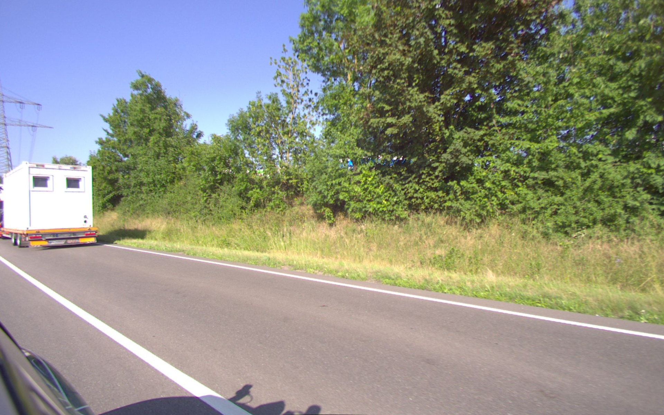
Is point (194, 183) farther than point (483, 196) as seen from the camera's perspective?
Yes

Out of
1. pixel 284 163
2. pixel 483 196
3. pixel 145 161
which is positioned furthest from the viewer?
pixel 145 161

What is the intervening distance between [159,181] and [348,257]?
1819 cm

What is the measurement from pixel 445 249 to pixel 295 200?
8310 millimetres

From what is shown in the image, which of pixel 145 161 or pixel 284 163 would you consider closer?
pixel 284 163

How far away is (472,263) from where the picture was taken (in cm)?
845

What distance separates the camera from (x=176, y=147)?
81.4 ft

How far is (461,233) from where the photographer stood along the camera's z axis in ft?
31.9

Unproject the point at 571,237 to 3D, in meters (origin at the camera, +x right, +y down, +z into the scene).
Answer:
(5.87, 0.73, 8.29)

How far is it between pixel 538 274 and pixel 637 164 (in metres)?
3.31

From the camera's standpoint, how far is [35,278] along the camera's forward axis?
816 cm

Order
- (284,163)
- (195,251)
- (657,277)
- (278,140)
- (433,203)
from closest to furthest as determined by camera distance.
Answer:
(657,277) < (433,203) < (195,251) < (284,163) < (278,140)

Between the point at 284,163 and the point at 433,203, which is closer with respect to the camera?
the point at 433,203

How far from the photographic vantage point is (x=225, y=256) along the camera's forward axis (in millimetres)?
11392

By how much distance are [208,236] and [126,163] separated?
16.6 m

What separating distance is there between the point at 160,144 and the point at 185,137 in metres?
1.90

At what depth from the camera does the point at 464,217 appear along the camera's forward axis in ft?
33.1

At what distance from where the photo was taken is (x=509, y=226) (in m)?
9.27

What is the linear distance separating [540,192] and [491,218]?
54.0 inches

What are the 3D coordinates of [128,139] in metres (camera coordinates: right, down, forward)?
(-16.20, -5.27, 28.14)

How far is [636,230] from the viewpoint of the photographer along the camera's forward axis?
24.3 ft

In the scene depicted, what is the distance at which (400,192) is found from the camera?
452 inches

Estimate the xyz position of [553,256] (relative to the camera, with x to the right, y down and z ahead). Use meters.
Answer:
(5.04, 1.09, 7.68)
